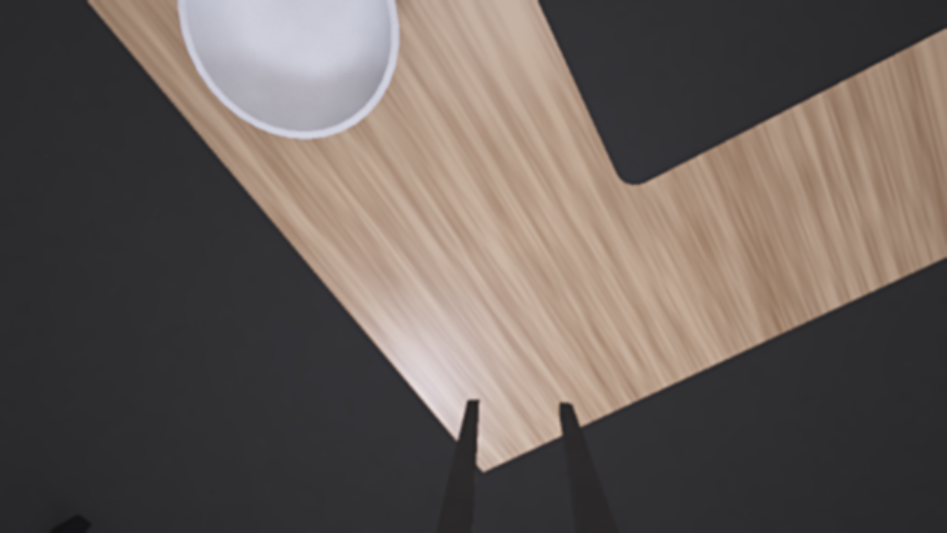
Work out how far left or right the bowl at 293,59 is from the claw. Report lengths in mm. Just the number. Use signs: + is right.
-106

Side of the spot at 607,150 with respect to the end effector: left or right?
right

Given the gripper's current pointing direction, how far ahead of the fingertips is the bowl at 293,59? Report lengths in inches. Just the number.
5

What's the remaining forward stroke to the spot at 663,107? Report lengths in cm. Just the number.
13

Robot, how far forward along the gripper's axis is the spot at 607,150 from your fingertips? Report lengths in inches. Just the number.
5

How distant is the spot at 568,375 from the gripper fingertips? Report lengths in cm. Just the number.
16

